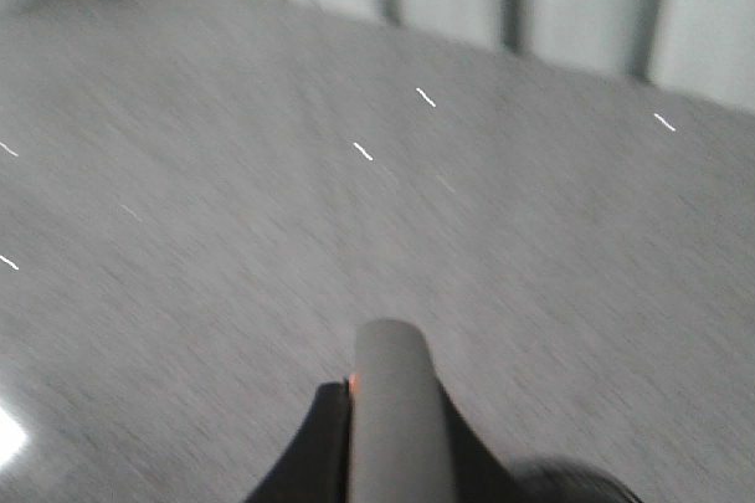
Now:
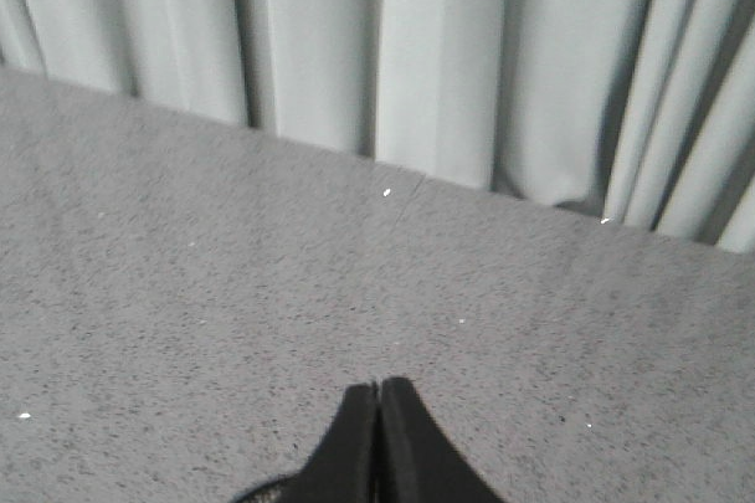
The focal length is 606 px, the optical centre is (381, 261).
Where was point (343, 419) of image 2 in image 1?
on the gripper
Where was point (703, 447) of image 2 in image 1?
out of view
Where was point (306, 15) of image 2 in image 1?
out of view
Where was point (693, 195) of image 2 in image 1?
out of view
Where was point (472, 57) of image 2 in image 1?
out of view
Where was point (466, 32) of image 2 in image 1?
out of view
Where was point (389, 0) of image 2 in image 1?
out of view
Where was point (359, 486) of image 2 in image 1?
on the gripper
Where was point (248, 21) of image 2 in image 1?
out of view
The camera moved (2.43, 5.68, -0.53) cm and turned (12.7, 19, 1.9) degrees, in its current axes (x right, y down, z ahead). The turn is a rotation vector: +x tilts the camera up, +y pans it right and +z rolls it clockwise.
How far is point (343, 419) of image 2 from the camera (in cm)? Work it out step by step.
Same point in image 1: it moves with the camera, so can't triangulate
Depth by eye ≈ 9.6 cm
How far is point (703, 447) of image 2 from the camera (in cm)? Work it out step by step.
Same point in image 1: out of view, so can't triangulate
Depth by eye ≈ 40.6 cm
